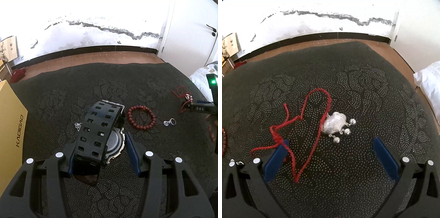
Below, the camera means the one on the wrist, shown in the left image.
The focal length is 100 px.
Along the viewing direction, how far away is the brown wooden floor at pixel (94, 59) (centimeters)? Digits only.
121.7
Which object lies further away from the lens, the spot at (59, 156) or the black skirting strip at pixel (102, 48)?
black skirting strip at pixel (102, 48)
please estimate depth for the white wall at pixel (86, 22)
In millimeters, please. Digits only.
931
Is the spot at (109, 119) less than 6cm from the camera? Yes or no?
No
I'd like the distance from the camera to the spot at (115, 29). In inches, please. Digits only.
44.0
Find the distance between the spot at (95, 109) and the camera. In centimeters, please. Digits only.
9.7
